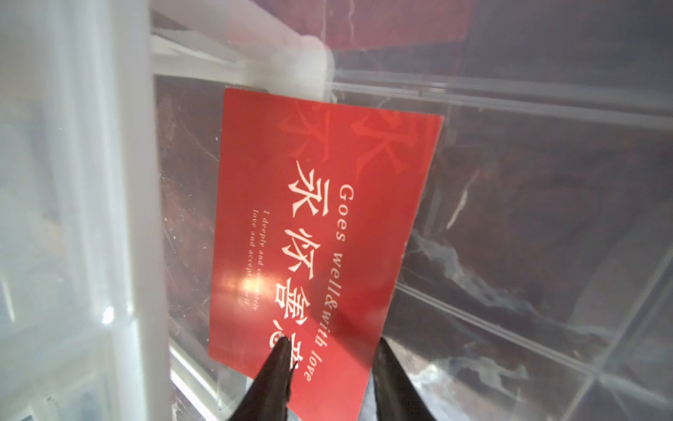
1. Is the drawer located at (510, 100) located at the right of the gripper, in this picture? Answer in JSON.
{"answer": true}
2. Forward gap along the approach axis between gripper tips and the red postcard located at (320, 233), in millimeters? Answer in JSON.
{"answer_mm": 15}
